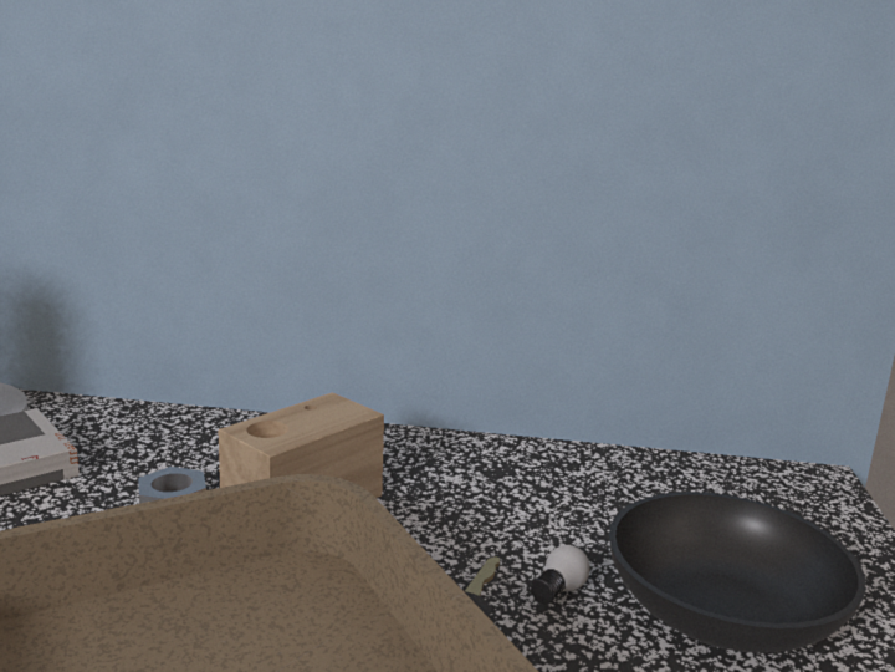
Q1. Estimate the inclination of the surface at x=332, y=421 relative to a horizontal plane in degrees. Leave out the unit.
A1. 0

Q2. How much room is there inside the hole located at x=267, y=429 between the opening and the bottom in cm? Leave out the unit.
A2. 0.7

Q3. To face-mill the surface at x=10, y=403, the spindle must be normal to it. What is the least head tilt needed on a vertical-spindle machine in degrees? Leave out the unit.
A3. 0

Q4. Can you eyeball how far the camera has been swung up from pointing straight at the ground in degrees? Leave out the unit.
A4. 72

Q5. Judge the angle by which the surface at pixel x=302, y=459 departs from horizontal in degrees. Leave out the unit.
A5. 90

